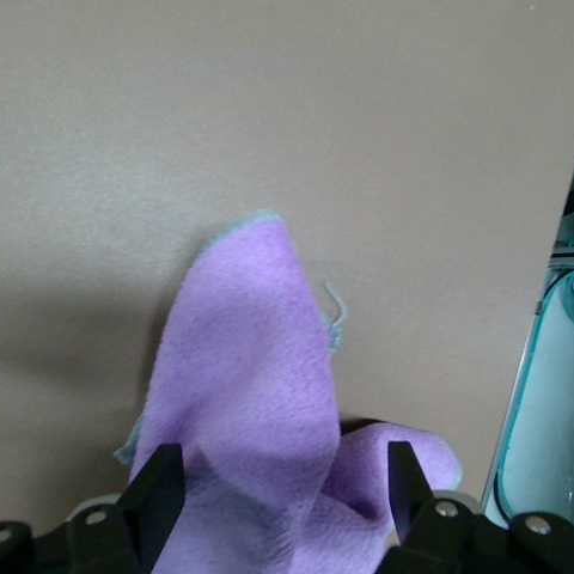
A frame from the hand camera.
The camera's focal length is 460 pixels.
<question>Q: how far are the fingertips from the towel seen at (252, 383), in centimeters? Leave out the unit.</question>
<answer>2.9</answer>
